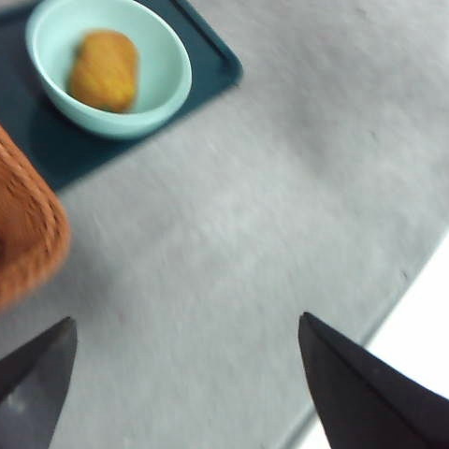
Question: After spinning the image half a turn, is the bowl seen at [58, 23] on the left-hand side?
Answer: no

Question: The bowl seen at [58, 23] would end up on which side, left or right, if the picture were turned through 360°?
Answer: left

